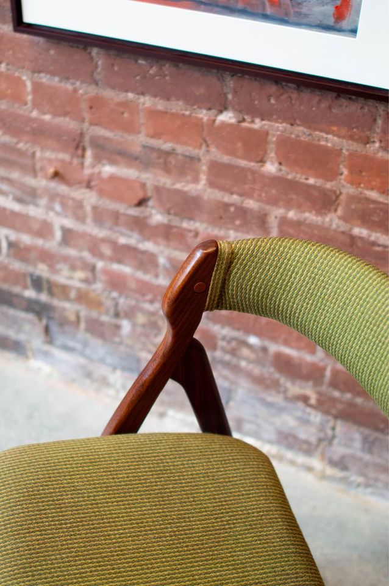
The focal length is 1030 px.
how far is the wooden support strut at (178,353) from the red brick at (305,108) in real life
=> 0.42 m
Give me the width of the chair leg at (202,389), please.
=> 0.04 m
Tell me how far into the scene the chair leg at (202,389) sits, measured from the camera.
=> 1.30 m
